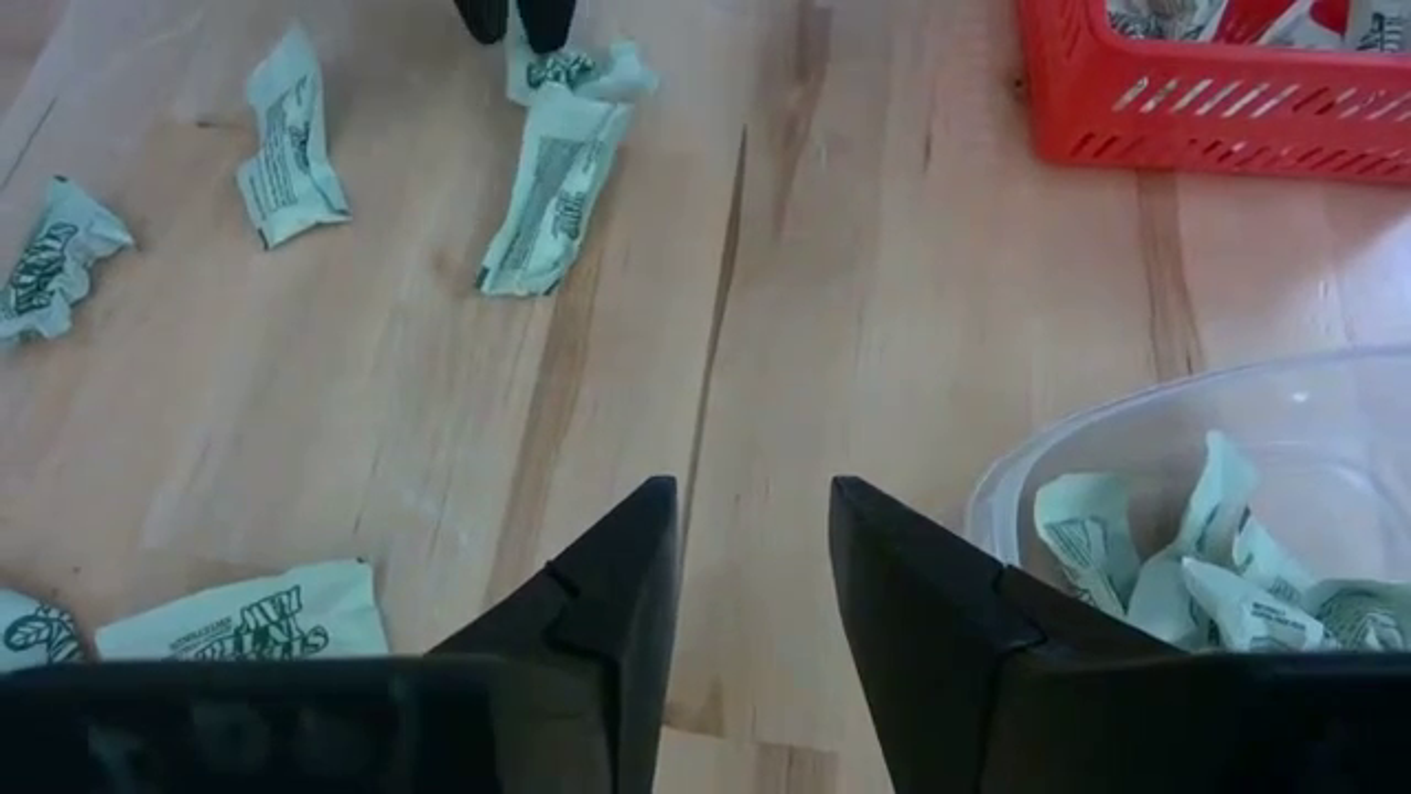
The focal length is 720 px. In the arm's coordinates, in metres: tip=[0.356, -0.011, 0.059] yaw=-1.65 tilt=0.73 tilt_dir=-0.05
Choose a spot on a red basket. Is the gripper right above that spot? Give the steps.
Red basket: pixel (1231, 109)
Spot straight below the gripper: (750, 574)
Error right in the picture ≈ 0.122 m
Error up in the picture ≈ 0.111 m
Picture right, in the arm's axes = (cos(yaw), sin(yaw)) = (cos(-1.65), sin(-1.65)) = (-0.079, -0.997)
Picture up, in the arm's axes = (-sin(yaw), cos(yaw)) = (0.997, -0.079)
Move = error right × picture right + error up × picture up = 0.122 × (-0.079, -0.997) + 0.111 × (0.997, -0.079) = (0.101, -0.130) m
Goal = tip + move = (0.356, -0.011) + (0.101, -0.130) = (0.457, -0.141) m
Distance to move = √(0.101² + (-0.130)²) = 0.165 m
Lined up (within 0.02 m)? 0.165 ≥ 0.02, so no
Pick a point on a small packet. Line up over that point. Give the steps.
Small packet: pixel (287, 177)
Spot straight below the gripper: (750, 574)
Error right in the picture ≈ -0.130 m
Error up in the picture ≈ 0.106 m
Picture right, in the arm's axes = (cos(yaw), sin(yaw)) = (cos(-1.65), sin(-1.65)) = (-0.079, -0.997)
Picture up, in the arm's axes = (-sin(yaw), cos(yaw)) = (0.997, -0.079)
Move = error right × picture right + error up × picture up = -0.130 × (-0.079, -0.997) + 0.106 × (0.997, -0.079) = (0.116, 0.121) m
Goal = tip + move = (0.356, -0.011) + (0.116, 0.121) = (0.472, 0.110) m
Distance to move = √(0.116² + 0.121²) = 0.168 m
Lined up before the move (within 0.02 m)? 0.168 ≥ 0.02, so no
